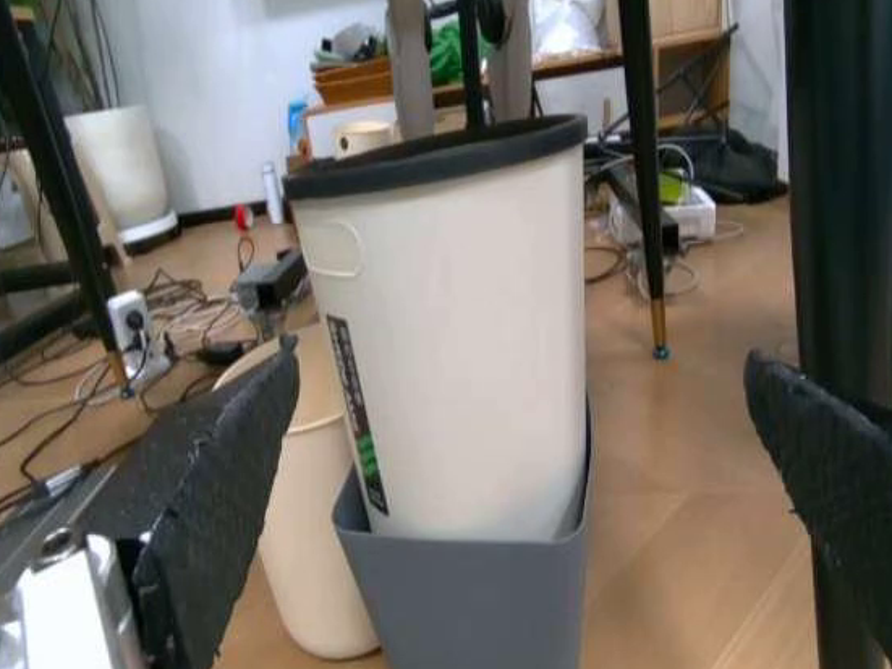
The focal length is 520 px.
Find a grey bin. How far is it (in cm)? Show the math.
Location: (476, 619)
Opposite edges: (352, 568), (585, 568)
Apparent span = 585 - 352 = 233 px
Physical span ≈ 17.8 cm
Distance from the camera = focal length × physical span / apparent span = 520 × 17.8 / 233 = 39.7 cm
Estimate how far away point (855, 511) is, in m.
0.09
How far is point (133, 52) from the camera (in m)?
2.63
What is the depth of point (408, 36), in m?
1.06
